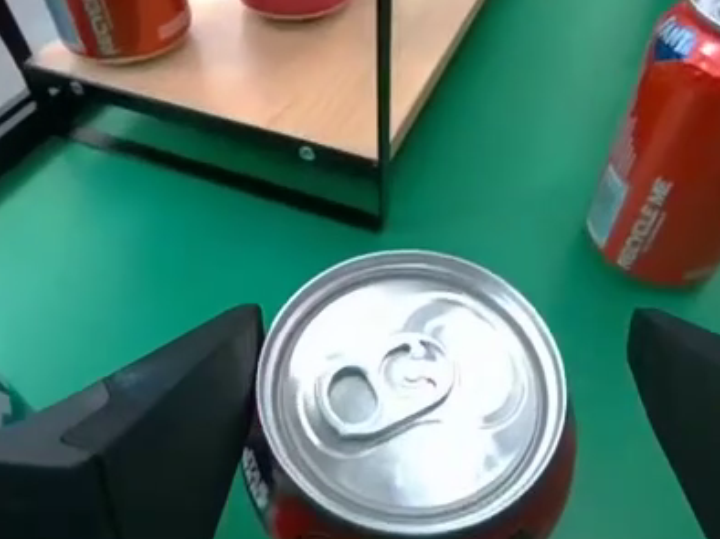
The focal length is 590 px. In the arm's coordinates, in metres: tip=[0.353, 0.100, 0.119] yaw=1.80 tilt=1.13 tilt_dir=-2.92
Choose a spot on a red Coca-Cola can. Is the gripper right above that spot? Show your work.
Red Coca-Cola can: at (408, 397)
Where the gripper would land: (449, 331)
Gap right in the picture ≈ -0.008 m
Gap up in the picture ≈ -0.013 m
Picture right, in the arm's axes = (cos(yaw), sin(yaw)) = (cos(1.80), sin(1.80)) = (-0.227, 0.974)
Picture up, in the arm's axes = (-sin(yaw), cos(yaw)) = (-0.974, -0.227)
Move = gap right × picture right + gap up × picture up = -0.008 × (-0.227, 0.974) + (-0.013) × (-0.974, -0.227) = (0.014, -0.005) m
Target = tip + move = (0.353, 0.100) + (0.014, -0.005) = (0.367, 0.095) m
Length of the move = √(0.014² + (-0.005)²) = 0.015 m
Lined up (within 0.02 m)? 0.015 < 0.02, so yes
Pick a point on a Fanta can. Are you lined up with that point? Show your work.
Fanta can: at (719, 125)
Where the gripper would land: (449, 331)
Gap right in the picture ≈ 0.100 m
Gap up in the picture ≈ 0.104 m
Picture right, in the arm's axes = (cos(yaw), sin(yaw)) = (cos(1.80), sin(1.80)) = (-0.227, 0.974)
Picture up, in the arm's axes = (-sin(yaw), cos(yaw)) = (-0.974, -0.227)
Move = gap right × picture right + gap up × picture up = 0.100 × (-0.227, 0.974) + 0.104 × (-0.974, -0.227) = (-0.124, 0.074) m
Target = tip + move = (0.353, 0.100) + (-0.124, 0.074) = (0.229, 0.174) m
Length of the move = √((-0.124)² + 0.074²) = 0.144 m
Lined up (within 0.02 m)? 0.144 ≥ 0.02, so no
